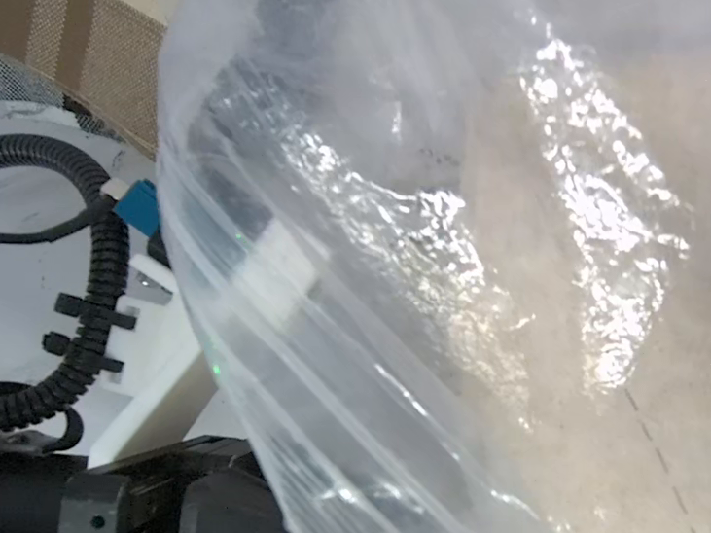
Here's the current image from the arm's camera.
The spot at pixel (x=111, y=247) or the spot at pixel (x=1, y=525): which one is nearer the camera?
That's the spot at pixel (x=1, y=525).
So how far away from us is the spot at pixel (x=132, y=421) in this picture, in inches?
It's 8.6 inches away.
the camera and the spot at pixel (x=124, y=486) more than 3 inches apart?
yes
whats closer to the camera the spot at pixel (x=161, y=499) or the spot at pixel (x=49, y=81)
It looks like the spot at pixel (x=161, y=499) is nearer.
